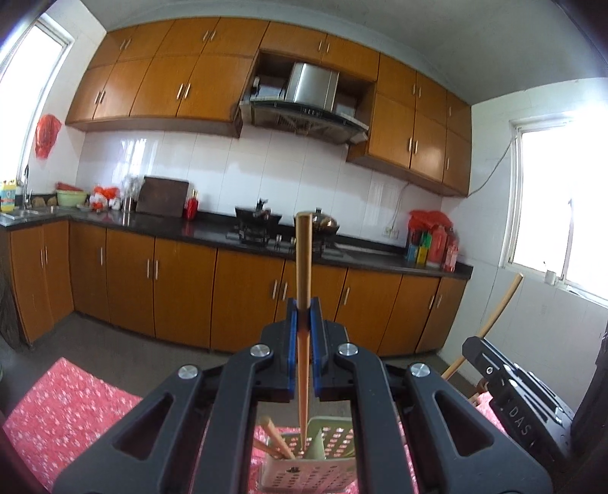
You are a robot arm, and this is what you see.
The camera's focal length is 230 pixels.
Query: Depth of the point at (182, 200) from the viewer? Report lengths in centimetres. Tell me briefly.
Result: The distance between the lens and the point at (182, 200) is 160.1 cm.
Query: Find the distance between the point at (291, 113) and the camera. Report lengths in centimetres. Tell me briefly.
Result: The camera sees the point at (291, 113) at a depth of 131.1 cm.
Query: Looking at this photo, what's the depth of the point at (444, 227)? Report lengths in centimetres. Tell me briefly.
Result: Seen from the camera, the point at (444, 227) lies at a depth of 176.8 cm.
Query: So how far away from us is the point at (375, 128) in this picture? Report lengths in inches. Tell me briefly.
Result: The camera sees the point at (375, 128) at a depth of 57.9 in.
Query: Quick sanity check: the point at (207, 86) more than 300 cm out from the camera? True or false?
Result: false
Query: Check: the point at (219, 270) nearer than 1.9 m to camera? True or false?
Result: true
